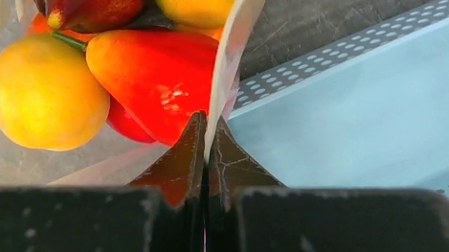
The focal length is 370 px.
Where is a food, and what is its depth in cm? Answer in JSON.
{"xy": [49, 103], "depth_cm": 19.1}
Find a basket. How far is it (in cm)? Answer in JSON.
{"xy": [406, 103], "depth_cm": 38.3}
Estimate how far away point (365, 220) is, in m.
0.03
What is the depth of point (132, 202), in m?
0.03
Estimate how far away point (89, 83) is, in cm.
20.2
